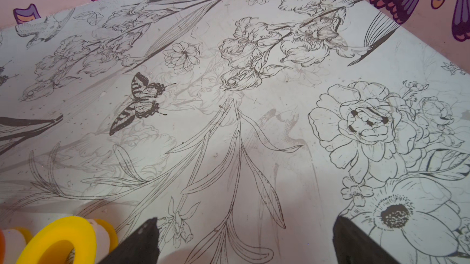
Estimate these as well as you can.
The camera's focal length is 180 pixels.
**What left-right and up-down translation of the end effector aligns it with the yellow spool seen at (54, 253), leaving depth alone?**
left 5.8 inches, down 2.2 inches

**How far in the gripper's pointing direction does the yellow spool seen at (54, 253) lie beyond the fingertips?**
about 0.8 inches

